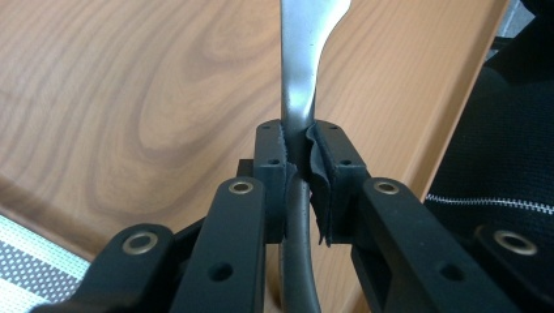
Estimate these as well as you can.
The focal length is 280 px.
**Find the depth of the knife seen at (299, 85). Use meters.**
The depth is 0.10m.

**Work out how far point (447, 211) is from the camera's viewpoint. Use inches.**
Somewhere near 8in.

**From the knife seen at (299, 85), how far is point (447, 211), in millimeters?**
Around 172mm.

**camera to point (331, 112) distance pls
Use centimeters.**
It's about 17cm away.

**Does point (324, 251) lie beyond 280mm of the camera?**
No.

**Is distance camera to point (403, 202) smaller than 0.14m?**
Yes.

